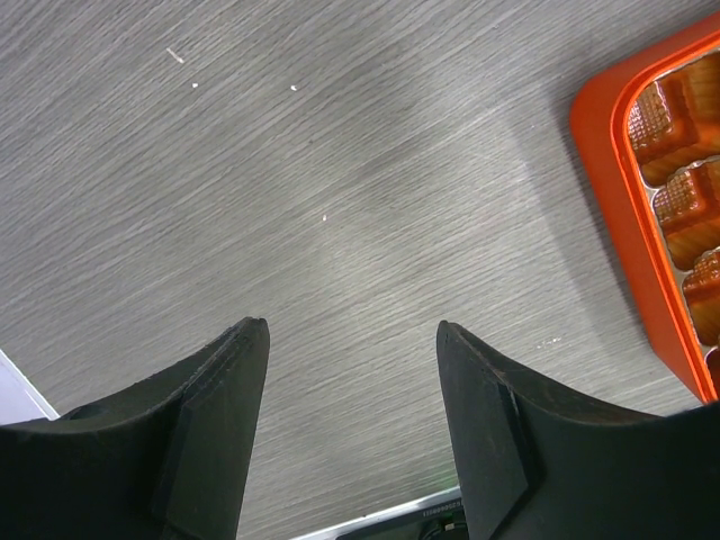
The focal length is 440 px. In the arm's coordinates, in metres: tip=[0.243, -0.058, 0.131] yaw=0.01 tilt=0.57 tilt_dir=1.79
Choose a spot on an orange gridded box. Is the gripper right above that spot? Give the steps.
Orange gridded box: at (646, 117)
Where the gripper would land: (379, 239)
Gap right in the image ≈ 0.131 m
Gap up in the image ≈ 0.069 m
Image right, in the arm's axes = (cos(yaw), sin(yaw)) = (cos(0.01), sin(0.01)) = (1.000, 0.010)
Image up, in the arm's axes = (-sin(yaw), cos(yaw)) = (-0.010, 1.000)
Move = gap right * image right + gap up * image up = 0.131 * (1.000, 0.010) + 0.069 * (-0.010, 1.000) = (0.130, 0.070) m
Target = tip + move = (0.243, -0.058) + (0.130, 0.070) = (0.373, 0.012) m
Length of the move = sqrt(0.130^2 + 0.070^2) = 0.148 m
Lined up (within 0.02 m)? 0.148 >= 0.02, so no
